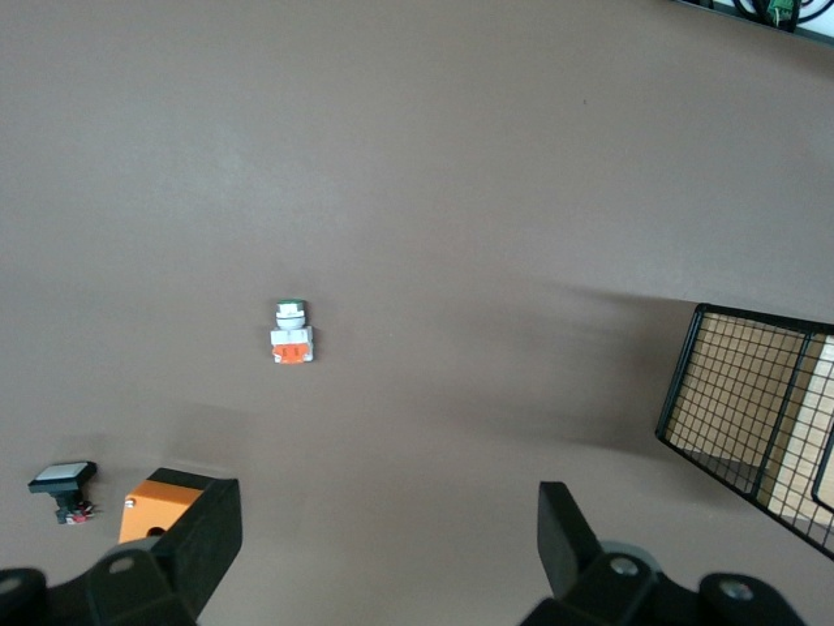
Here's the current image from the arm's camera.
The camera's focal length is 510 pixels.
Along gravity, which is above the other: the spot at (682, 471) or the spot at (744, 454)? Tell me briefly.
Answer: It's the spot at (744, 454).
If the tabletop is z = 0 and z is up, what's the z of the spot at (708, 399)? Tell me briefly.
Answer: Its height is 58 millimeters.
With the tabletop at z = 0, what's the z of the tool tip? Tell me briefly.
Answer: The drop is 375 millimeters.
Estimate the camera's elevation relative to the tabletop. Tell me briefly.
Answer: It's 530 millimeters up.
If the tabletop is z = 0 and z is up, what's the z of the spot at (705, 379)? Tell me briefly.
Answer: It's 41 millimeters up.
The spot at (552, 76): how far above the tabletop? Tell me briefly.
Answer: Its height is 0 millimeters.
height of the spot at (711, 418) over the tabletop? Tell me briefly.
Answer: It's 71 millimeters up.
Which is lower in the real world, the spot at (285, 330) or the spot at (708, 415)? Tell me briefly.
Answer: The spot at (285, 330) is lower.
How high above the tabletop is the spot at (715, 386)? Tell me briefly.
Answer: Its height is 60 millimeters.
